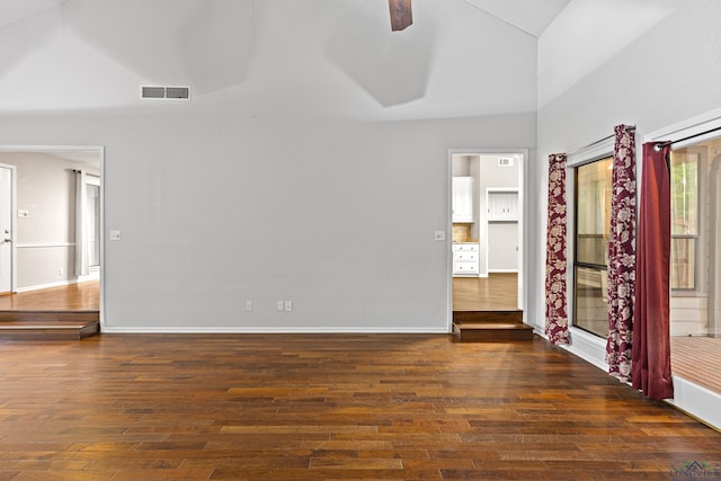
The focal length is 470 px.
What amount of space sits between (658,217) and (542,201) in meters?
2.29

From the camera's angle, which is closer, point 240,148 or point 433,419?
point 433,419

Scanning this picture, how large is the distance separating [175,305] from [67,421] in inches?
113

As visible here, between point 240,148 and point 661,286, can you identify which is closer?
point 661,286

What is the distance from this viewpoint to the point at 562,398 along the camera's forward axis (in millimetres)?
3564

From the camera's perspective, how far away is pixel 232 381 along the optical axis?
12.9ft

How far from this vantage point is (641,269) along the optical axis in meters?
3.62

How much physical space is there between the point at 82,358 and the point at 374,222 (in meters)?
3.51

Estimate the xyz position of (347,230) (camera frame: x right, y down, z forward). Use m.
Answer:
(-0.16, -0.13, 5.91)

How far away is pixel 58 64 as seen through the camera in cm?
580

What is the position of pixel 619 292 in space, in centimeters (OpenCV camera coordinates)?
(216, 43, 388)

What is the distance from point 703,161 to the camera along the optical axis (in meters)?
4.53

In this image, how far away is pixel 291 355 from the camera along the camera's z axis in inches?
189

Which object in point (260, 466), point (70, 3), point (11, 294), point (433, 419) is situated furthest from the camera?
point (11, 294)

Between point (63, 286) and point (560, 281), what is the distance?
352 inches

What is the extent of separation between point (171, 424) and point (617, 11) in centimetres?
492

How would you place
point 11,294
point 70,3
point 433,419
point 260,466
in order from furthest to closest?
point 11,294 → point 70,3 → point 433,419 → point 260,466

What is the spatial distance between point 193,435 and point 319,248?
10.7ft

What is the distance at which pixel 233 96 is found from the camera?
5883mm

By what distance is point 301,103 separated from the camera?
589cm

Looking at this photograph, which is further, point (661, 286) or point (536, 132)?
point (536, 132)

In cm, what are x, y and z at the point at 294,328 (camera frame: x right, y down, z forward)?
(-83, 111, 589)

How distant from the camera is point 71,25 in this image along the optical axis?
229 inches
